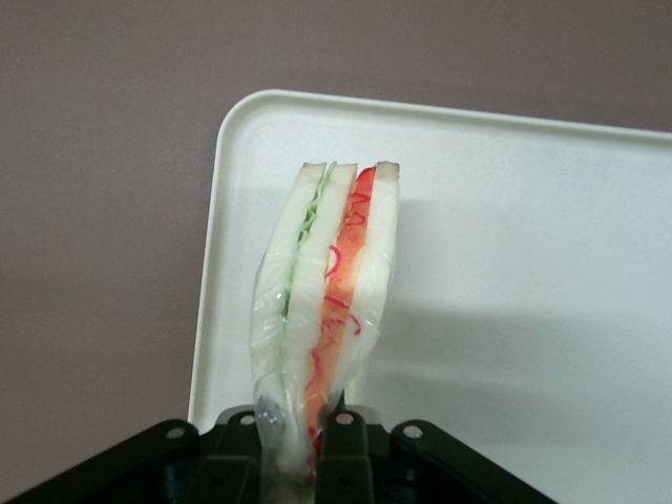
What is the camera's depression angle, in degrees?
86°
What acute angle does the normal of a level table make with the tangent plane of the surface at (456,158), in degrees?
90°
